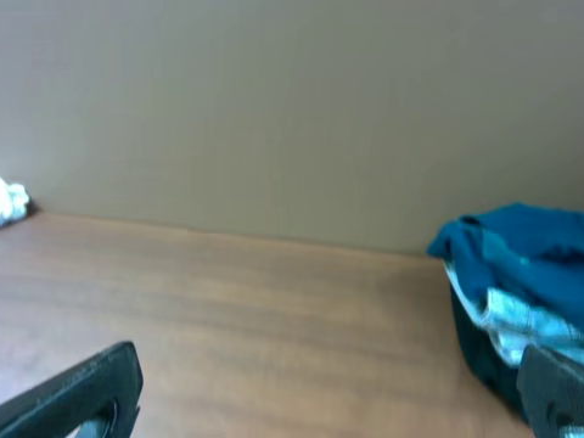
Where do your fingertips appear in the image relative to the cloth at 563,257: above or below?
The fingertips appear below the cloth at 563,257 in the image.
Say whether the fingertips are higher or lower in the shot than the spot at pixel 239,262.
The fingertips are lower in the shot.
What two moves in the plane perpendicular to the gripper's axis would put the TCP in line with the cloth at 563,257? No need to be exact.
It's 23 cm to the right and 14 cm down.
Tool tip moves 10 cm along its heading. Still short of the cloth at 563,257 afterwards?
Yes
